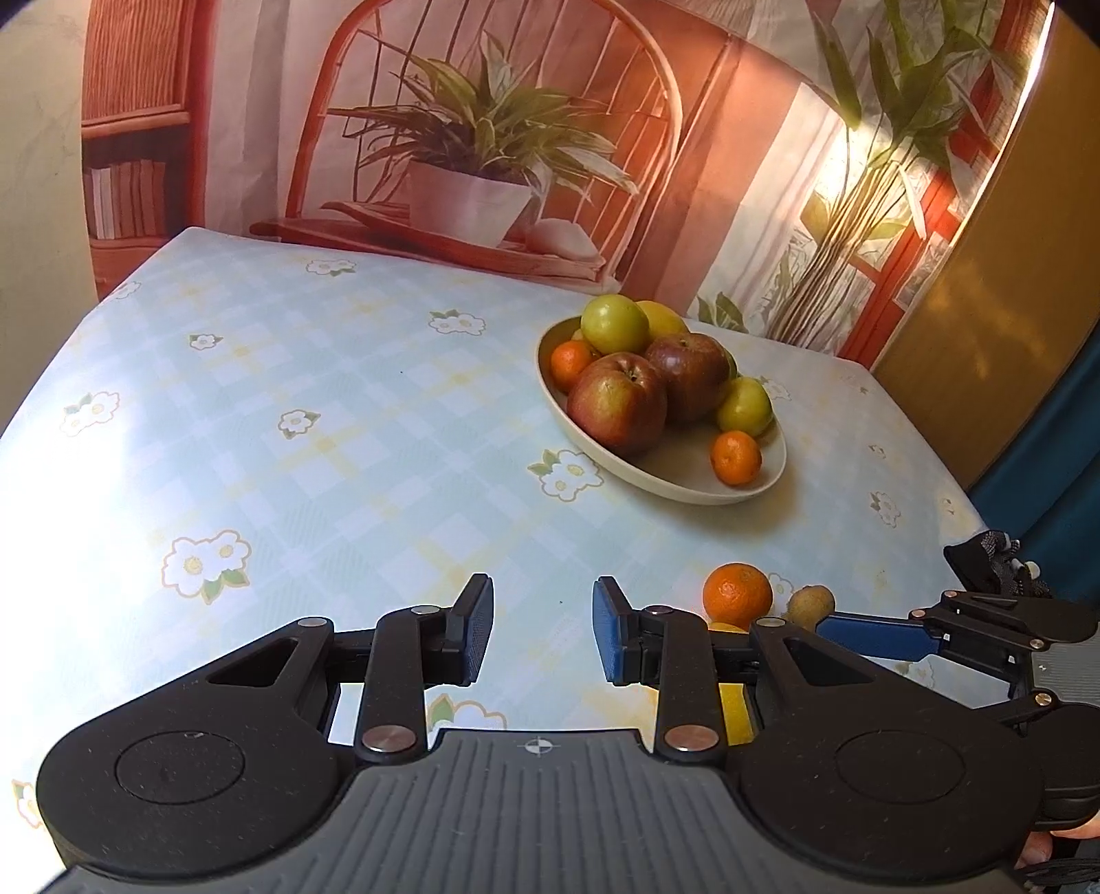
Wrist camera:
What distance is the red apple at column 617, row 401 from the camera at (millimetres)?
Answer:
282 millimetres
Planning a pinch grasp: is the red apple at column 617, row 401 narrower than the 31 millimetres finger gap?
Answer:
nope
